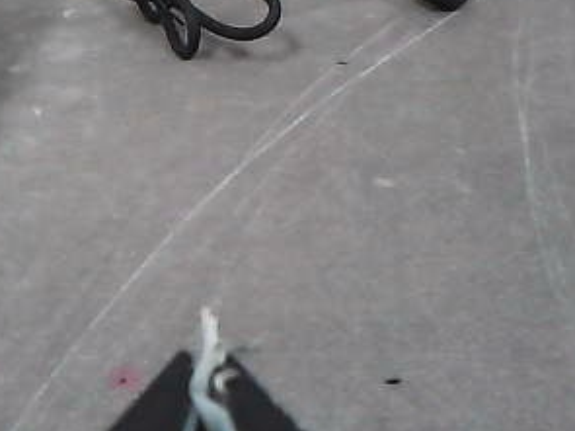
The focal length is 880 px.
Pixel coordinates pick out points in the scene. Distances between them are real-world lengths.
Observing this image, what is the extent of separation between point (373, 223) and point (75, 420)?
15.1cm

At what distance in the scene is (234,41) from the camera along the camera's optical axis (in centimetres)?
52.3

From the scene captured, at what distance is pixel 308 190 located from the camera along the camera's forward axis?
389 millimetres

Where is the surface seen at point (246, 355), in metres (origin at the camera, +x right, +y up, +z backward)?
(-0.014, -0.048, -0.303)

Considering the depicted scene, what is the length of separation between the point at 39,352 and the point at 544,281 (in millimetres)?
185

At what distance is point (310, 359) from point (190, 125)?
0.175 m

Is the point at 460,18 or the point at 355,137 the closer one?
the point at 355,137

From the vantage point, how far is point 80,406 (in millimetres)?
282

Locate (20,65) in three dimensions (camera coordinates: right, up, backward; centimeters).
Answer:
(-15.5, 8.8, -50.0)

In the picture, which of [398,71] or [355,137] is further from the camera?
[398,71]

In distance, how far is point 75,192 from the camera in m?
0.387

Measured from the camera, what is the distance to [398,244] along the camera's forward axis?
356mm

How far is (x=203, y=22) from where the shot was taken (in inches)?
19.74

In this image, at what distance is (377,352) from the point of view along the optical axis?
0.305 m

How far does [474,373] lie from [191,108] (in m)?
0.221

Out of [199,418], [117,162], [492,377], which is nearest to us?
[199,418]

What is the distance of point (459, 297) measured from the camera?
328 mm
